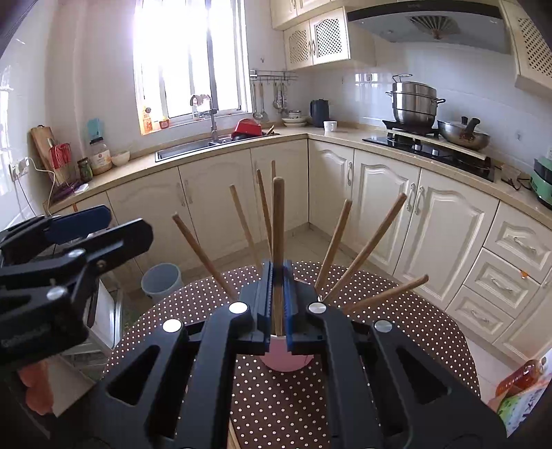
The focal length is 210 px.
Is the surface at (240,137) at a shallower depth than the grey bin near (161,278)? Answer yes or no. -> No.
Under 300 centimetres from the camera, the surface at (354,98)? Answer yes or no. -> Yes.
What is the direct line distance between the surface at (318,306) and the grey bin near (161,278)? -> 126.2 centimetres.
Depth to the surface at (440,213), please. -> 74.4 centimetres.
